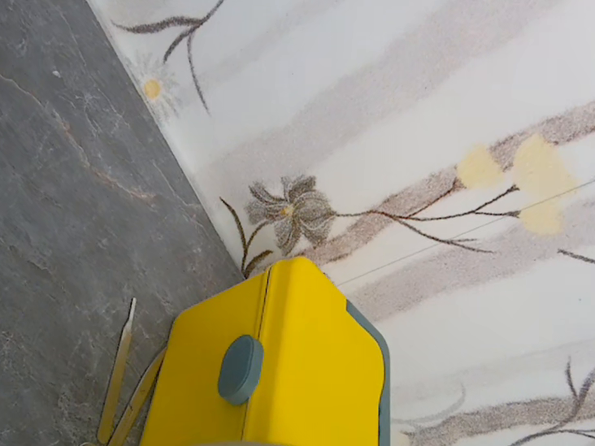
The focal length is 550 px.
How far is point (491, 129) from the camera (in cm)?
48.3
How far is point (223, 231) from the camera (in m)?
0.63
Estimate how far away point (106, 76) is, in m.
0.52
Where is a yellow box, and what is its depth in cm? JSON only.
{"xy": [305, 369], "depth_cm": 38.4}
